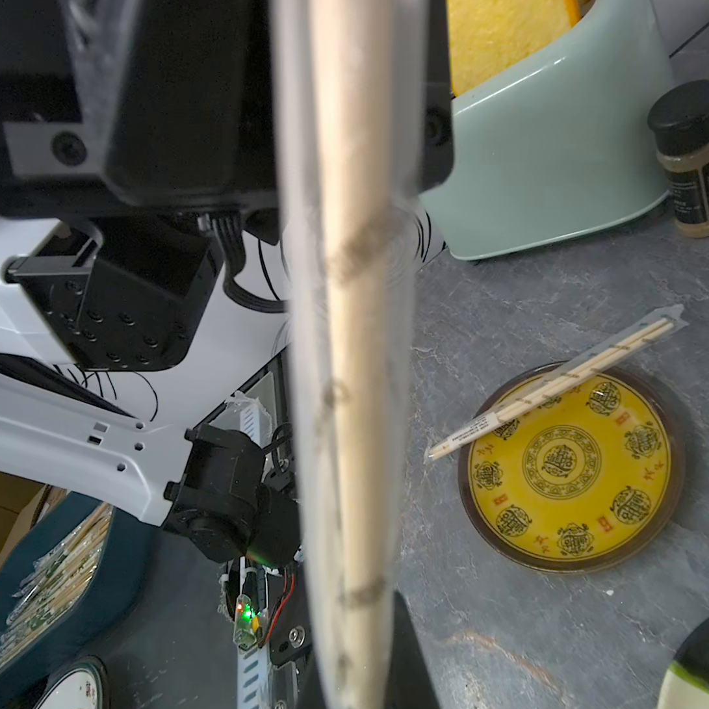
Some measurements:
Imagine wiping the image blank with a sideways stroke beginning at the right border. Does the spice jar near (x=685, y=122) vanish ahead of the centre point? yes
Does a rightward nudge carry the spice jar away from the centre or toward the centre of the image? away from the centre
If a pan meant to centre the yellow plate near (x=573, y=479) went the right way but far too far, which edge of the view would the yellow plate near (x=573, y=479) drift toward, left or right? left
